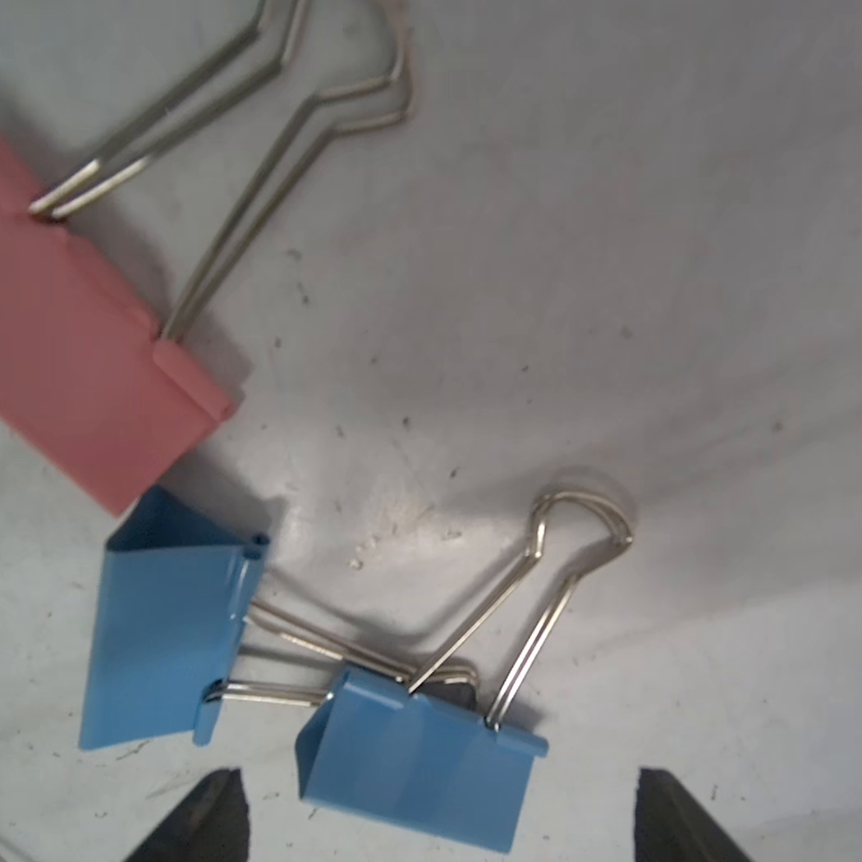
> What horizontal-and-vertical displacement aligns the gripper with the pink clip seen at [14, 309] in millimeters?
left: 64 millimetres, up: 73 millimetres
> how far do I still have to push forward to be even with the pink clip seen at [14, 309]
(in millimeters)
21 millimetres
